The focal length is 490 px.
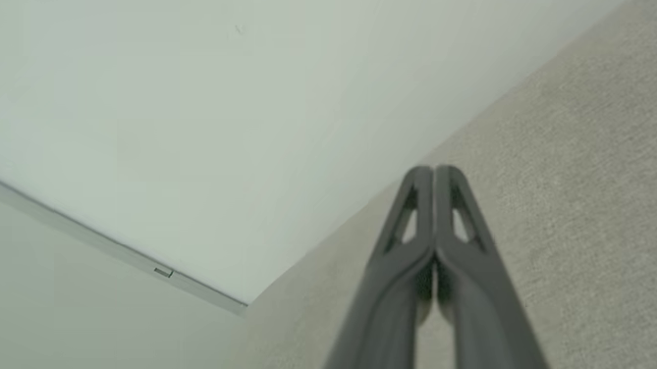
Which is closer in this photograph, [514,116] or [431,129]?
[514,116]

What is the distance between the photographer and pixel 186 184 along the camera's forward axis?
0.97 m

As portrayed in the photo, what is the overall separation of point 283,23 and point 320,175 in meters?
0.28

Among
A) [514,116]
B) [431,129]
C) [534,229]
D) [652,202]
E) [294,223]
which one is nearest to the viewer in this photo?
[652,202]

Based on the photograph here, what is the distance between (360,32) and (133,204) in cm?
64.4

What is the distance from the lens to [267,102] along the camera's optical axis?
785 millimetres

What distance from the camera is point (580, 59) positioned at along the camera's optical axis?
1.217 feet

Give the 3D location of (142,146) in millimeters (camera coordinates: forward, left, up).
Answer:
(935, 324, 70)

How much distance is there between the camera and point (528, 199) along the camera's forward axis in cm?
31.0

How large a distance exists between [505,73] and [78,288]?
3.312 feet

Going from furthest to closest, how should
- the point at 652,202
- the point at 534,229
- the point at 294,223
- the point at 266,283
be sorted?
the point at 266,283, the point at 294,223, the point at 534,229, the point at 652,202

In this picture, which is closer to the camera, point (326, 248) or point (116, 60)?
point (326, 248)

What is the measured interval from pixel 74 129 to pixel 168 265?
38.7 centimetres

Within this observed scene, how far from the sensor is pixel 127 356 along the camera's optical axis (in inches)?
45.38

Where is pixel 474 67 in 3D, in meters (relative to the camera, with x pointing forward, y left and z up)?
(0.642, -0.203, 0.165)

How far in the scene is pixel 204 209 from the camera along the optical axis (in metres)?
1.01

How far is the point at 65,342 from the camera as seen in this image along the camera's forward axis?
1.11 m

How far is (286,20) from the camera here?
679 mm

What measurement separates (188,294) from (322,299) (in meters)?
0.79

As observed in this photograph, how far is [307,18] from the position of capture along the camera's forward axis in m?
0.67

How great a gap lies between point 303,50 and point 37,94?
51.1cm

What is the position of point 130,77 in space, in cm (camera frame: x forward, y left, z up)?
(83.3, 31.1, 17.4)

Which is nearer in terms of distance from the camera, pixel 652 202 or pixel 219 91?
pixel 652 202
